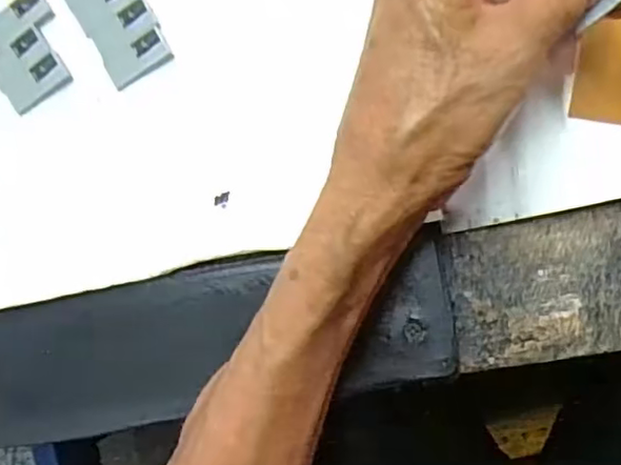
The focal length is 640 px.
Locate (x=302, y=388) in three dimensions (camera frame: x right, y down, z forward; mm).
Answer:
(-2, 51, 205)

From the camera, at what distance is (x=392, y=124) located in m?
0.18

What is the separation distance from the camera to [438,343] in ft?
0.80

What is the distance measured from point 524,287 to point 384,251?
8.6cm

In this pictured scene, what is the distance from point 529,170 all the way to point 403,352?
8.5 cm

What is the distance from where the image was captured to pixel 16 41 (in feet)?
0.91

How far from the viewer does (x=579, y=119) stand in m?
0.24

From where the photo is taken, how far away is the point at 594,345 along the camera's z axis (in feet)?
0.81

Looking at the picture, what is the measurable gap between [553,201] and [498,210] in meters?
0.02

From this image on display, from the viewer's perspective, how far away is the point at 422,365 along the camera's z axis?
242 mm

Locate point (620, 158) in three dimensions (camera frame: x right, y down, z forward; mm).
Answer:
(118, -27, 241)

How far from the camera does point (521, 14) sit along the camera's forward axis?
184 millimetres

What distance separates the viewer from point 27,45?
0.28 metres

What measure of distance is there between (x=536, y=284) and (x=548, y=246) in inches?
0.62

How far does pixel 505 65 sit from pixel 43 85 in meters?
0.19

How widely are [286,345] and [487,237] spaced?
0.339ft

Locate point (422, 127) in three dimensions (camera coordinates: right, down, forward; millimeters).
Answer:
(31, -28, 178)

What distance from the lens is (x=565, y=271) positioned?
250mm
